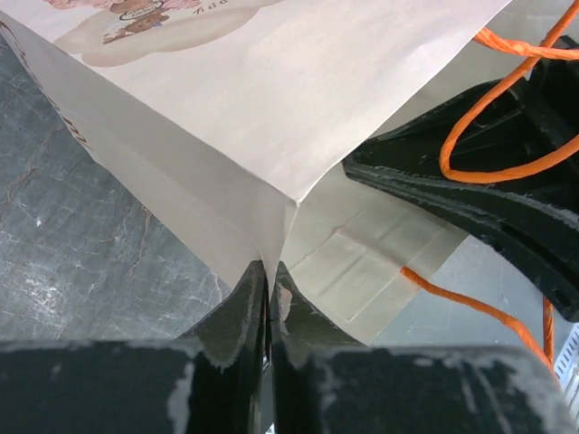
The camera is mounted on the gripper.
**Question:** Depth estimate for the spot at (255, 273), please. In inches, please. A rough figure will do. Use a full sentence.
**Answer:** The range from the camera to the spot at (255, 273) is 5 inches.

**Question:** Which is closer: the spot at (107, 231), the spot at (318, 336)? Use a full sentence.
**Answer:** For the spot at (107, 231) versus the spot at (318, 336), closer to the camera is the spot at (318, 336).

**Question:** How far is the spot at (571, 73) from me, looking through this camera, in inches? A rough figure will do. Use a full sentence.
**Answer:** The estimated depth of the spot at (571, 73) from the camera is 6 inches.

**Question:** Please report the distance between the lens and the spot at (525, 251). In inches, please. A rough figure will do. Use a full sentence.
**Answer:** The spot at (525, 251) has a depth from the camera of 6 inches.

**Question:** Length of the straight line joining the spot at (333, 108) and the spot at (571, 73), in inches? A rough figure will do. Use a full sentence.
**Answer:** A straight line from the spot at (333, 108) to the spot at (571, 73) would be 4 inches long.

